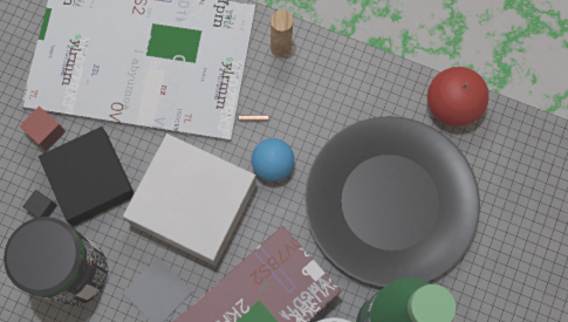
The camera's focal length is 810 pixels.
Q1. Depth of the spot at pixel <370, 273> from the viewer?
A1. 78.3 cm

Q2. Can you tell how far the ball located at <273, 159> is from the camera?
A2. 78.1 cm

Q3. The plate located at <391, 200> is how far from the camera?
A3. 81.2 cm

Q4. Kindly provide the distance between the ball located at <273, 159> and the plate located at <391, 200>.
A4. 12.7 cm

Q5. how far the block located at <39, 205> from the spot at pixel <115, 82>
A5. 14.8 cm

Q6. Which is nearer to us in this shot, the block located at <39, 205> or the spot at pixel <421, 43>?
A6. the block located at <39, 205>

Q7. Please report the distance between the lens and the spot at pixel <251, 21>.
A7. 85.2 cm

